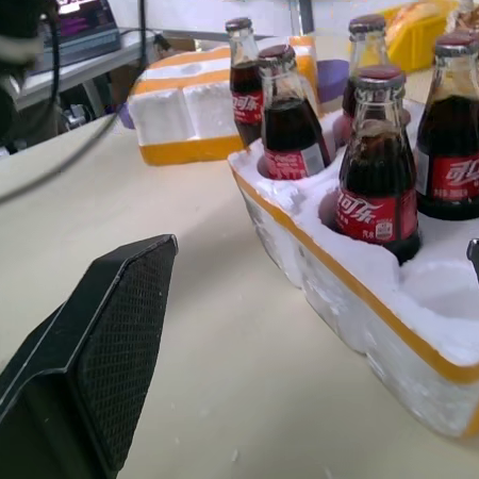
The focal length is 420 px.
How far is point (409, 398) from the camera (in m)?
0.243
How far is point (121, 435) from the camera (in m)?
0.068
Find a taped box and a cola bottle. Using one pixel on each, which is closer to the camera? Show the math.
Taped box: at (415, 318), depth ≈ 20.0 cm
Cola bottle: at (377, 196), depth ≈ 24.5 cm
Comparison: 20.0 < 24.5
Answer: taped box
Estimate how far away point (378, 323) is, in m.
0.229
